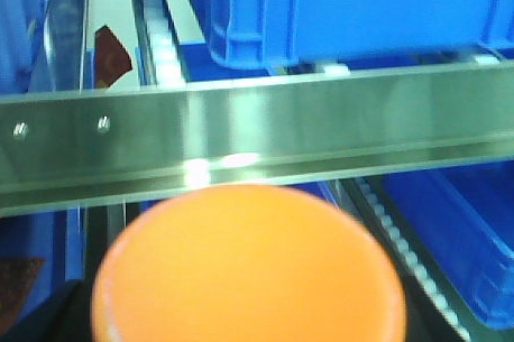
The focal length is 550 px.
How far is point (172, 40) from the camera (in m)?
0.547
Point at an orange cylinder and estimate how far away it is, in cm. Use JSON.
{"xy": [245, 315], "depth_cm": 7.9}
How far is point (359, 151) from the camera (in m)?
0.467
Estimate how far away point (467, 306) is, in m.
0.895
